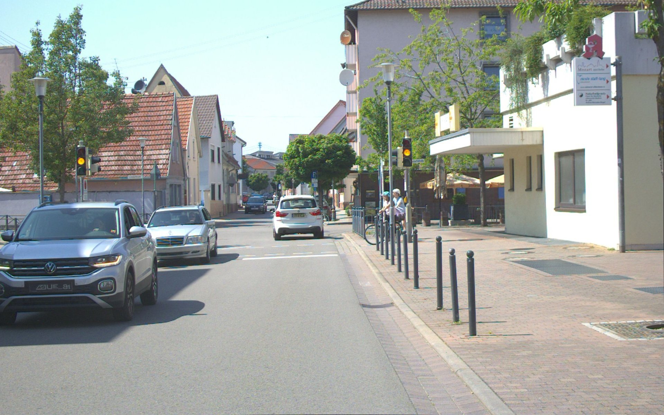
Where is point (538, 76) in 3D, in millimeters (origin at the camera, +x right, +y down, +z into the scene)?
(6116, -3704, 34737)

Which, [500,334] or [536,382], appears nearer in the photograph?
[536,382]

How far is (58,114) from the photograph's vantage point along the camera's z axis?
127ft

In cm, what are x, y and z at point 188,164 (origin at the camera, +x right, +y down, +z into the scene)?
(-823, -226, 6932)

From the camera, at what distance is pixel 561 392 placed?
9.12 meters

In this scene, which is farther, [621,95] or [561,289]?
[621,95]

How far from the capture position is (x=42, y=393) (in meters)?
9.53

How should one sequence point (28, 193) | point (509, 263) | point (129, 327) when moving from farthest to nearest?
point (28, 193) > point (509, 263) > point (129, 327)

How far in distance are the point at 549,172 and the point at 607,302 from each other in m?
17.6

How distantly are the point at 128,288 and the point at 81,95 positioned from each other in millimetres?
24073

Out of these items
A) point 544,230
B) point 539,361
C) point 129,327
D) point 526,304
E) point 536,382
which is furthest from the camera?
point 544,230

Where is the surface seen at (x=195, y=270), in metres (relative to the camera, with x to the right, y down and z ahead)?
(-3.08, 1.54, 27.17)

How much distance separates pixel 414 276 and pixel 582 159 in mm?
9482

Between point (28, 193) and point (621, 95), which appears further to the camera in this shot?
point (28, 193)

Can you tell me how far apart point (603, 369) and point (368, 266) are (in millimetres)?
16712

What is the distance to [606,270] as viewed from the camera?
2193cm

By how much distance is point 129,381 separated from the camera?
33.0ft

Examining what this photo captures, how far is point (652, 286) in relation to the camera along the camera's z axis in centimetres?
1859

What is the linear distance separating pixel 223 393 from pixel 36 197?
55308 millimetres

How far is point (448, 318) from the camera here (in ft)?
50.6

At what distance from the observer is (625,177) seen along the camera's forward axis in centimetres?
2672

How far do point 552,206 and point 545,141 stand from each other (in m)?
1.86

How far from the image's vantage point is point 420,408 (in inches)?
351
